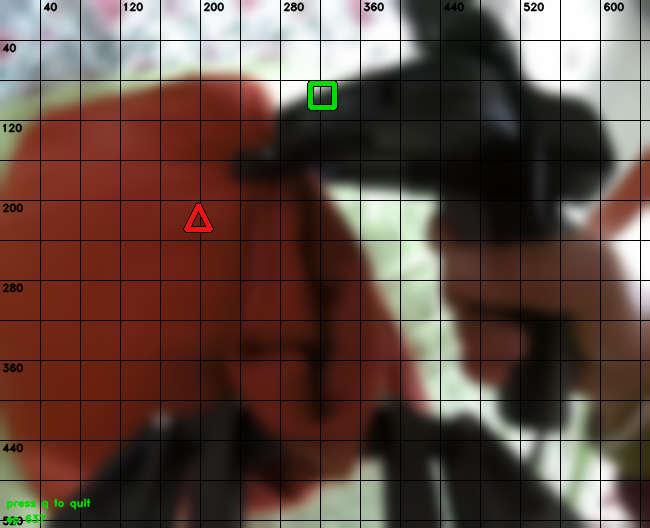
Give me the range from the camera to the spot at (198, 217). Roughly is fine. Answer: about 135 mm
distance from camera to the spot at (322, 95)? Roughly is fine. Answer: about 78 mm
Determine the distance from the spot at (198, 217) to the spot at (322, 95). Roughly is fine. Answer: about 92 mm
